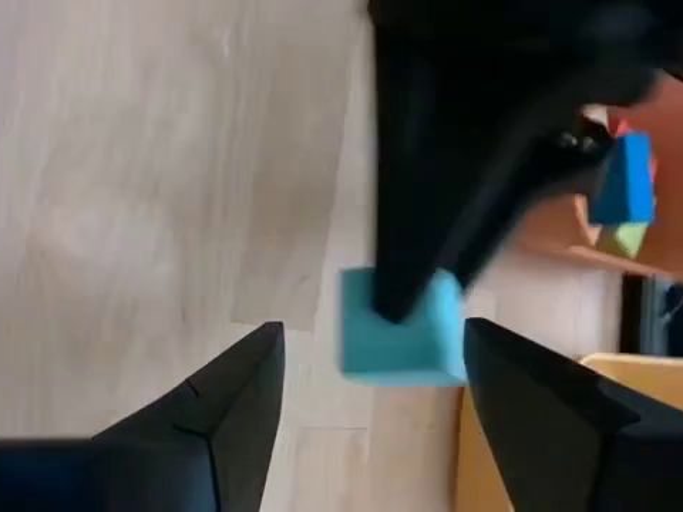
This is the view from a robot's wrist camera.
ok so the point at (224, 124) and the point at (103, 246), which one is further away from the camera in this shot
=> The farther one is the point at (224, 124).
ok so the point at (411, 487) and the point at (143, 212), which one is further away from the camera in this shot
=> The farther one is the point at (411, 487).
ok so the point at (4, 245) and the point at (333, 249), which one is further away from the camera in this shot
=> The farther one is the point at (333, 249).
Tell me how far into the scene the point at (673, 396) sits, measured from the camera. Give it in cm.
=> I'd estimate 35.3 cm.
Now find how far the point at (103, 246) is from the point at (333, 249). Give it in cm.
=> Estimated: 11.8 cm.
